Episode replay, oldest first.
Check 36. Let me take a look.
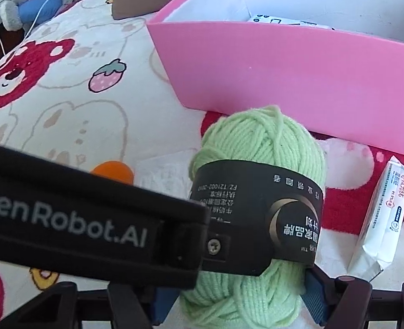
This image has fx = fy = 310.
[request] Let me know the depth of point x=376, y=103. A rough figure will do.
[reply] Around 209 millimetres
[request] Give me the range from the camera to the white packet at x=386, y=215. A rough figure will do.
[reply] Around 169 millimetres
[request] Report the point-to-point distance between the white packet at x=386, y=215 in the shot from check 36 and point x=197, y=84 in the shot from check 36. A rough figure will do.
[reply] Around 208 millimetres
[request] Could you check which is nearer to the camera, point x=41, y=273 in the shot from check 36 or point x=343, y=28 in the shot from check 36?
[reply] Point x=41, y=273 in the shot from check 36
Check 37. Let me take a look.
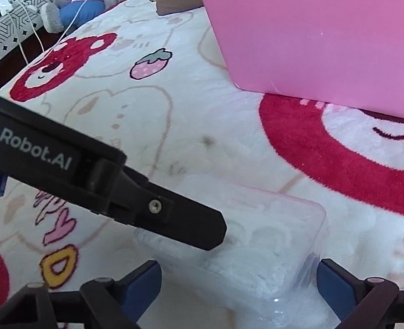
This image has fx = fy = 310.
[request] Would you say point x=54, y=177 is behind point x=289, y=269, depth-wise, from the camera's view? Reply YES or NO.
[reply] NO
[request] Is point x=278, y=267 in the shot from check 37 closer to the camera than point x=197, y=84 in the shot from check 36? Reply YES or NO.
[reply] YES
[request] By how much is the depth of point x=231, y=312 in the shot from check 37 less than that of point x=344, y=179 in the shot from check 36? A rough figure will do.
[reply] 91 millimetres
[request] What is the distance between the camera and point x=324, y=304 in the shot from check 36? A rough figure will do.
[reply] Around 89 millimetres
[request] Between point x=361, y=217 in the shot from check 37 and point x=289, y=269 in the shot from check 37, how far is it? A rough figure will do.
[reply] Around 79 millimetres
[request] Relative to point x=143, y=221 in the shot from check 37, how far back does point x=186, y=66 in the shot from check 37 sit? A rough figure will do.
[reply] Around 257 millimetres
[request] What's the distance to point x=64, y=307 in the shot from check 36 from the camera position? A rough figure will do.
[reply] Around 73 millimetres
